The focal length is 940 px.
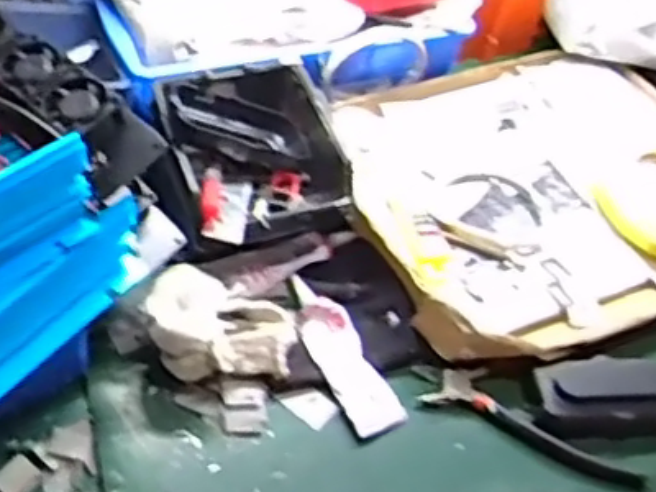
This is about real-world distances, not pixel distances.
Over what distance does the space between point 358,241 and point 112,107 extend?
0.236 metres

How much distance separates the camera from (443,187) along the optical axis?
0.731 meters

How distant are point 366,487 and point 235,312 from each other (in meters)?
0.136

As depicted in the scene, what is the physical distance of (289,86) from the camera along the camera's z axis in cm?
71.5

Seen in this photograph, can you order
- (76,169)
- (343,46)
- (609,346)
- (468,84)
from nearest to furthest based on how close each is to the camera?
(76,169) → (609,346) → (343,46) → (468,84)

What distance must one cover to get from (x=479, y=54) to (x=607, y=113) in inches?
5.25

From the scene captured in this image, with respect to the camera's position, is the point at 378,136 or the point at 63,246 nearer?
the point at 63,246

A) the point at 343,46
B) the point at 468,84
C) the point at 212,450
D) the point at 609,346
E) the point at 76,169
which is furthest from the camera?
the point at 468,84

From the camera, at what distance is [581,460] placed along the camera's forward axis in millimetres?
603

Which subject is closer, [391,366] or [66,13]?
[391,366]

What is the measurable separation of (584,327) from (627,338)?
0.033 m

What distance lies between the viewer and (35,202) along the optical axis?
1.608 feet

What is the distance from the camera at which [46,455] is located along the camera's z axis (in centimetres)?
56.2

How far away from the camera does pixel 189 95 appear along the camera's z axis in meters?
0.657

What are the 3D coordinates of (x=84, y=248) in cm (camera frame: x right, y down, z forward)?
(-13.6, 0.2, 51.4)

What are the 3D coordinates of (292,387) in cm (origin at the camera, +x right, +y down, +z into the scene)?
(-2.3, 9.1, 61.2)

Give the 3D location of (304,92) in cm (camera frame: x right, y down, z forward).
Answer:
(-1.8, -11.5, 70.8)

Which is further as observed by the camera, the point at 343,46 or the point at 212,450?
the point at 343,46

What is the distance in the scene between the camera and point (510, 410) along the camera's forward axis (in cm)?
61.8

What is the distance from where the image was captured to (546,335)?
0.647 m

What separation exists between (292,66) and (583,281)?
0.258 m

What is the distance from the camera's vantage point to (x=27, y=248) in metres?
0.492

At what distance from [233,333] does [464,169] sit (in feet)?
0.804
